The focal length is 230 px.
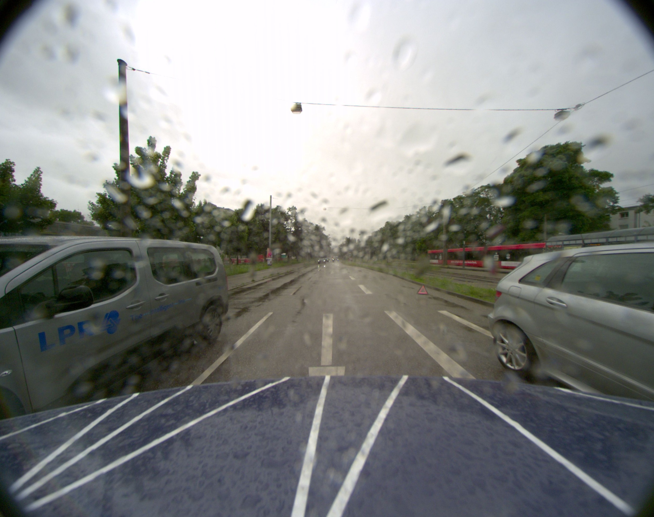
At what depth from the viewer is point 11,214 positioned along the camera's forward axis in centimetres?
1094

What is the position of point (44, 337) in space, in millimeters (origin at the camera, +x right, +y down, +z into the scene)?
(-2139, 573, 1730)

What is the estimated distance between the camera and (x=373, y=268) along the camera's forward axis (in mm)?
28464

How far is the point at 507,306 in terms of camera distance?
2.93 metres

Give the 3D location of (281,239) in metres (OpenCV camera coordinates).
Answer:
(-8.25, -3.78, 40.43)

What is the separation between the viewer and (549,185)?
3354 centimetres

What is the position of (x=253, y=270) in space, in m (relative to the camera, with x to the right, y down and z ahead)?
(-7.96, 1.03, 24.44)

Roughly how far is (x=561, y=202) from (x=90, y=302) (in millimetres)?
49559

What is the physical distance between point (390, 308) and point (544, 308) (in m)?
4.94

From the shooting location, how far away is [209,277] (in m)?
4.35

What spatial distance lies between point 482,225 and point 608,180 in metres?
18.4

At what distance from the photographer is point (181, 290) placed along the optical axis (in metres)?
3.43

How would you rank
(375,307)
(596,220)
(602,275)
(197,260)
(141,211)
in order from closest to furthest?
(602,275)
(197,260)
(375,307)
(141,211)
(596,220)

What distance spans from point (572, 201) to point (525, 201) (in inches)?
294

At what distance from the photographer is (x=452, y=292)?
9.24 meters

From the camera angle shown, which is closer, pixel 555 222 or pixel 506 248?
pixel 506 248

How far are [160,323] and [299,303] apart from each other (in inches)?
217

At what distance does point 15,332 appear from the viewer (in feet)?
5.49

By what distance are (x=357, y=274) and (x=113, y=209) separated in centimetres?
2060

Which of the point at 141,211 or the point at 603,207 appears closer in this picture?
the point at 141,211

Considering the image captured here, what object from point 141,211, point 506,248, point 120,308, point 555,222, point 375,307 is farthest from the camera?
point 555,222

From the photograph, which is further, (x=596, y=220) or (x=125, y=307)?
(x=596, y=220)

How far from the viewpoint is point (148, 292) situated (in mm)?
2828
